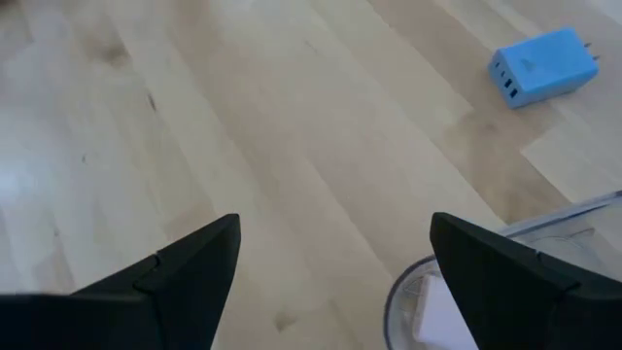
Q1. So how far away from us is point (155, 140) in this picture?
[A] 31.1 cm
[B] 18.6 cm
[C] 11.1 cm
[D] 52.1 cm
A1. [A] 31.1 cm

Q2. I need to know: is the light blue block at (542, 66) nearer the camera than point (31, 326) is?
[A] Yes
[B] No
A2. [B] No

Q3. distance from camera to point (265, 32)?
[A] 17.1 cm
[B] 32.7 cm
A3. [B] 32.7 cm

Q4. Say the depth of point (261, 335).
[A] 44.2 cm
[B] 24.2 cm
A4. [B] 24.2 cm

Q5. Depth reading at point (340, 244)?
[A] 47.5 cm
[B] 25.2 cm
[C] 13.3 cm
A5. [B] 25.2 cm

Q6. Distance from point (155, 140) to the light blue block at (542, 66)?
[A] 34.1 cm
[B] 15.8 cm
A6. [A] 34.1 cm

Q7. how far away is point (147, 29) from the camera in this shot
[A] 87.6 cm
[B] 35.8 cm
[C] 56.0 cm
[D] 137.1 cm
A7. [B] 35.8 cm

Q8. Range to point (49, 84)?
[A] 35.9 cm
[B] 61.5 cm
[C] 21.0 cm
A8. [A] 35.9 cm

